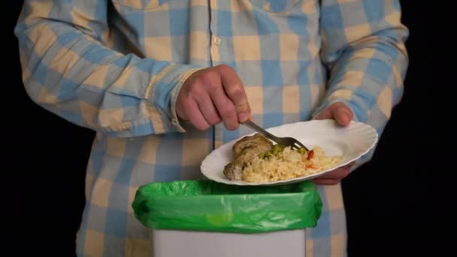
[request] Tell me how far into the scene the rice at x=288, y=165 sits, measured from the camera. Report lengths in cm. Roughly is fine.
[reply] around 156 cm
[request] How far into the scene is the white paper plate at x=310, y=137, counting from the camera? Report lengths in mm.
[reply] around 1724 mm
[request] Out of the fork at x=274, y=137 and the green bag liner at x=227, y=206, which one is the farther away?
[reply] the fork
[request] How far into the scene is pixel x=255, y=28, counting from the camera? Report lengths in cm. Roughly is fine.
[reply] around 179 cm
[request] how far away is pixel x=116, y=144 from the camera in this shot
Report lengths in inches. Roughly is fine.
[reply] around 71 in
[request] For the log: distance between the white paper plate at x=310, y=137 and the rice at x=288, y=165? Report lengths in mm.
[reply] around 169 mm
